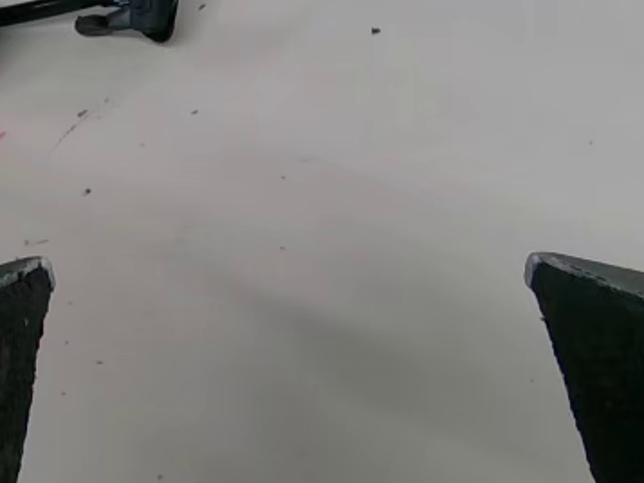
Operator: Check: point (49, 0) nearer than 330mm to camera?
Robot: Yep
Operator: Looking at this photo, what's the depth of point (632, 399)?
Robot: The depth is 83mm.
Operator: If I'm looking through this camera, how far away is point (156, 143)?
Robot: The camera is 224mm from point (156, 143).
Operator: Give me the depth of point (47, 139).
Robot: 227mm.
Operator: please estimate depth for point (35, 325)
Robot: 92mm, roughly.
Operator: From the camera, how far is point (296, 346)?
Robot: Maybe 171mm.
